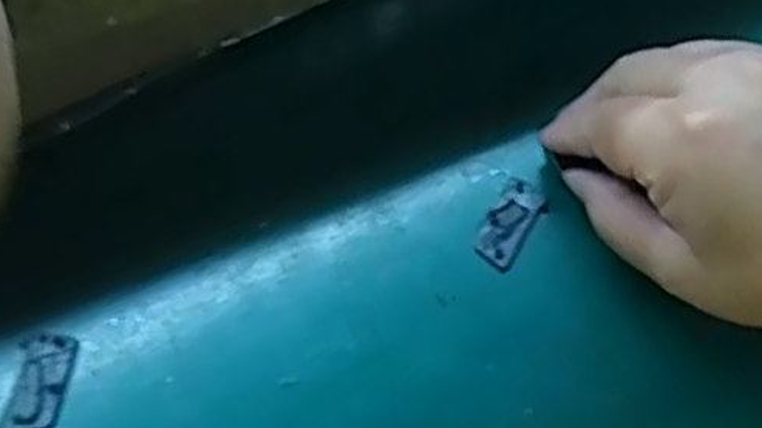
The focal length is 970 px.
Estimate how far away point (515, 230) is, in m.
0.360
